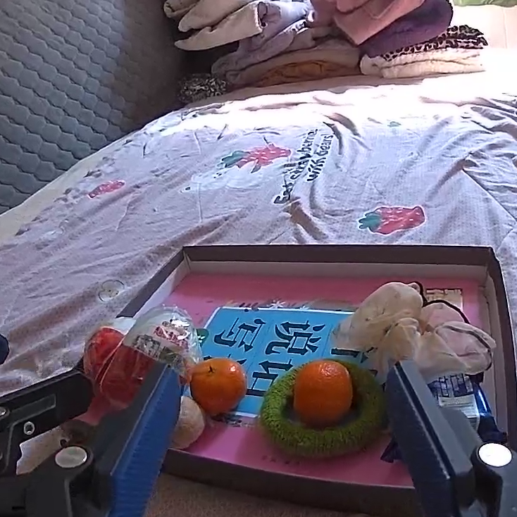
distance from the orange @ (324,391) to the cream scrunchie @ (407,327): 6.0cm
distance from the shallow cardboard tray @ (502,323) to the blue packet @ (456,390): 8.1cm
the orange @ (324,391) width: 3.5cm
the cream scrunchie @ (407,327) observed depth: 22.9cm
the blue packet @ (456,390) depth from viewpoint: 22.4cm
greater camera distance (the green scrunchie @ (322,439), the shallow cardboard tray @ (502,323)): the shallow cardboard tray
